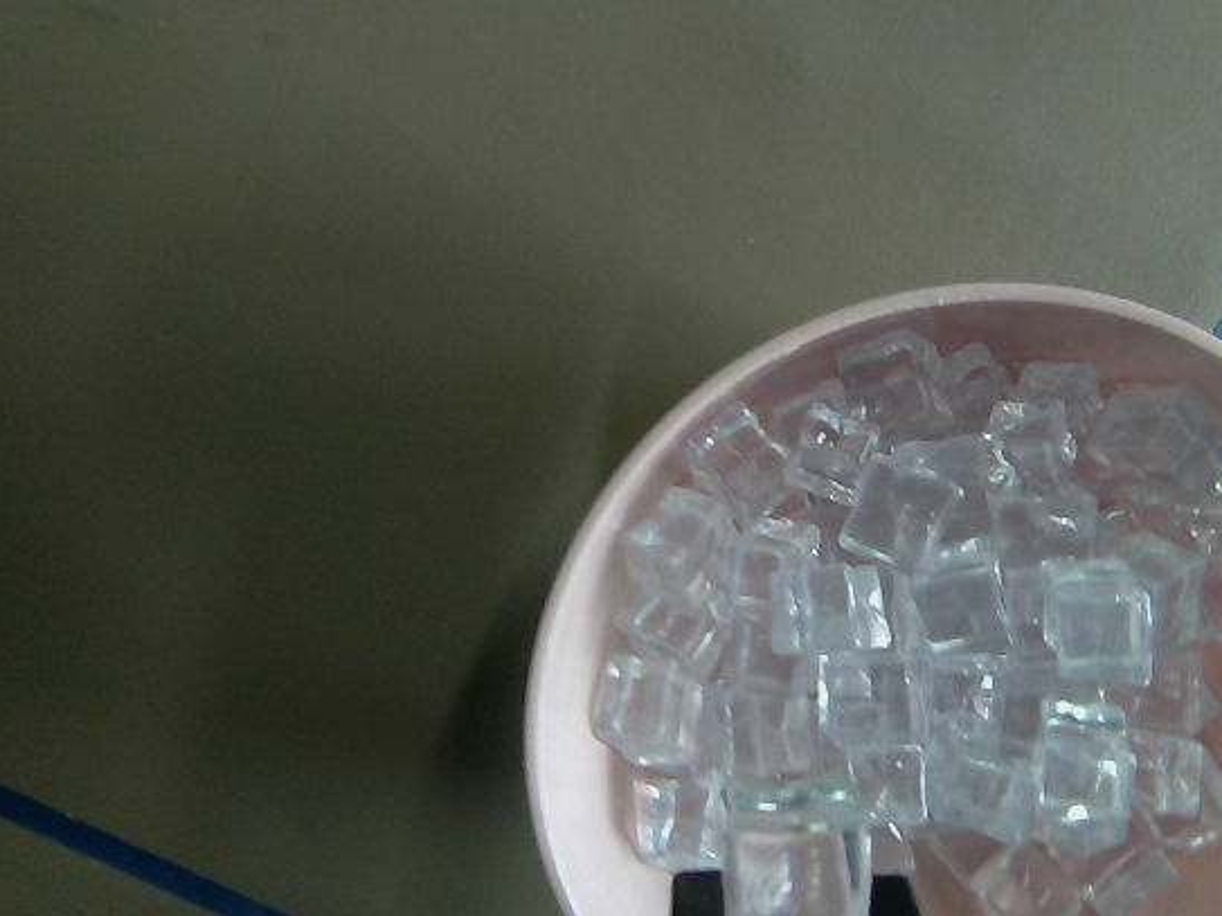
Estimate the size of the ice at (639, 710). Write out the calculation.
True size ≈ 2.8 cm
Edge pixels: (595, 704), (697, 720)
Apparent size = √((697 - 595)² + (720 - 704)²) = 103 px
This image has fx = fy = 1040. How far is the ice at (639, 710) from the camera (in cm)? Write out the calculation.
Distance = focal length × true size / apparent size = 1040 × 2.8 / 103 = 28.3 cm
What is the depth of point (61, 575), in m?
0.318
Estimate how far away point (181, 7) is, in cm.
29.6
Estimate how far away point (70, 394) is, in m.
0.310
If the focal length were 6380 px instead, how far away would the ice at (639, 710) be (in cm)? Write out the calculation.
Distance = focal length × true size / apparent size = 6380 × 2.8 / 103 = 173.4 cm
